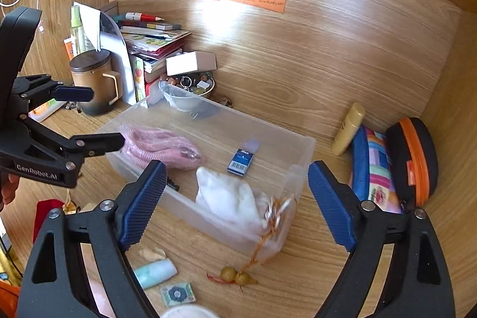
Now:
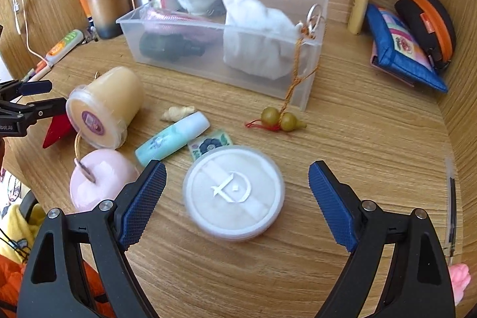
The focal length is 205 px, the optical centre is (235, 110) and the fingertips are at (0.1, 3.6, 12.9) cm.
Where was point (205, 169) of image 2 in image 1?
[172, 316]
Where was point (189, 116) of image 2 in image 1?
[160, 261]
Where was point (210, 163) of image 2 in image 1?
[176, 313]
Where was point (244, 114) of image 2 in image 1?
[208, 263]
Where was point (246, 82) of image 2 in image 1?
[213, 232]
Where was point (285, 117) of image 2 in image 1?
[240, 276]
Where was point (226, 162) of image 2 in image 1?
[188, 315]
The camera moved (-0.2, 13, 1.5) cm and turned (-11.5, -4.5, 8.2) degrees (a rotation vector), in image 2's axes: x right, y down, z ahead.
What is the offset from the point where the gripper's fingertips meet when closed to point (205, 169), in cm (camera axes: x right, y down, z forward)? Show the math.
Match in image 1: (172, 316)
Lens distortion: too large to triangulate
Depth by eye ≈ 13.0 cm
Right of the camera ≈ -2.0 cm
Down from the camera ≈ 3.9 cm
Offset = (right, down, depth) - fingertips = (-2.0, 3.9, 13.0) - (0.1, 3.6, 12.9) = (-2.1, 0.3, 0.1) cm
If I closed now, would that point be between the fingertips? maybe
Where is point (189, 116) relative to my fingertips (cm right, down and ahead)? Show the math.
Match in image 1: (160, 261)
Lens distortion: too large to triangulate
Depth by eye ≈ 18.4 cm
Right of the camera ≈ -4.3 cm
Down from the camera ≈ 0.5 cm
Offset = (right, down, depth) - fingertips = (-4.3, 0.5, 18.4) - (0.1, 3.6, 12.9) = (-4.4, -3.1, 5.5) cm
If I closed now, would that point be between the fingertips? no
